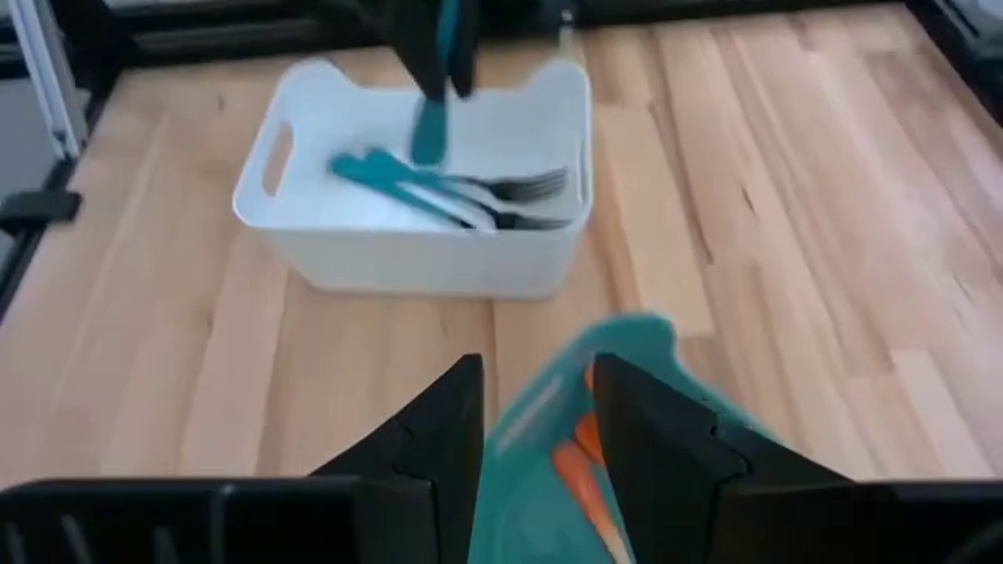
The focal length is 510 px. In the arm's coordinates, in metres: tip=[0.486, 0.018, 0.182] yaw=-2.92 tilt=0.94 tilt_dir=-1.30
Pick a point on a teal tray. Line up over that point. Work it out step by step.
Teal tray: at (530, 524)
Where the gripper would land: (542, 512)
Offset right in the image ≈ -0.006 m
Offset up in the image ≈ -0.006 m
Image right, in the arm's axes = (cos(yaw), sin(yaw)) = (cos(-2.92), sin(-2.92)) = (-0.976, -0.220)
Image up, in the arm's axes = (-sin(yaw), cos(yaw)) = (0.220, -0.976)
Move = offset right × image right + offset up × image up = -0.006 × (-0.976, -0.220) + (-0.006) × (0.220, -0.976) = (0.005, 0.007) m
Goal = tip + move = (0.486, 0.018) + (0.005, 0.007) = (0.491, 0.025) m
Length of the move = √(0.005² + 0.007²) = 0.009 m
Already lined up (within 0.02 m)? 0.009 < 0.02, so yes
